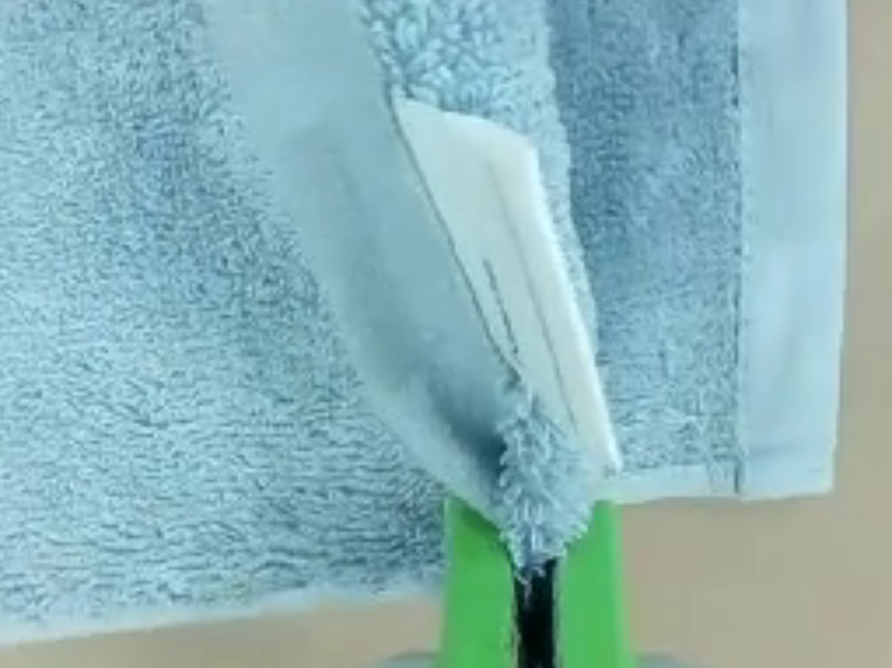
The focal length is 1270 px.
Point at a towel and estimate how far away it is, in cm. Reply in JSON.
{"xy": [120, 302], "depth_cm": 19.3}
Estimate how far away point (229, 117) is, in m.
0.182
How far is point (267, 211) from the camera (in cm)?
18.7
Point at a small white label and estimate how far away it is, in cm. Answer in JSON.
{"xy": [477, 169], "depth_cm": 12.9}
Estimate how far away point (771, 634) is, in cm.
22.5
